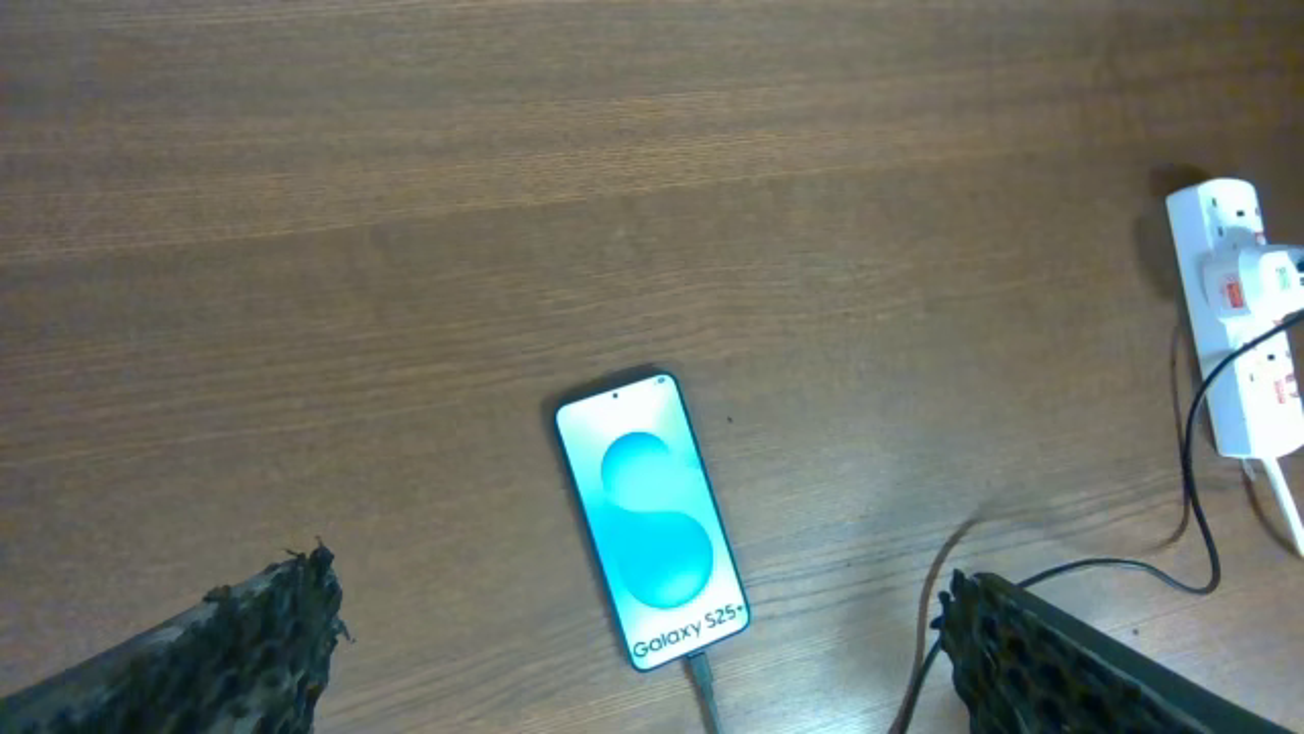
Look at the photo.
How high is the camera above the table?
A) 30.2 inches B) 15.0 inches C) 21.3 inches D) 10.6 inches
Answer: B
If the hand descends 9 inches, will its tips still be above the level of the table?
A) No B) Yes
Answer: B
